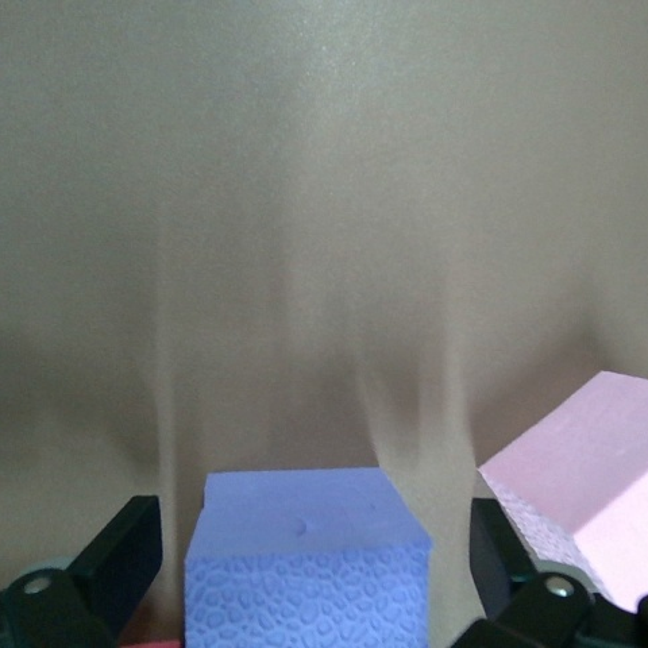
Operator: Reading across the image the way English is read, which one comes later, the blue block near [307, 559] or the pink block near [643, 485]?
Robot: the pink block
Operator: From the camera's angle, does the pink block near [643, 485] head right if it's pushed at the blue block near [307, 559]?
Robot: no
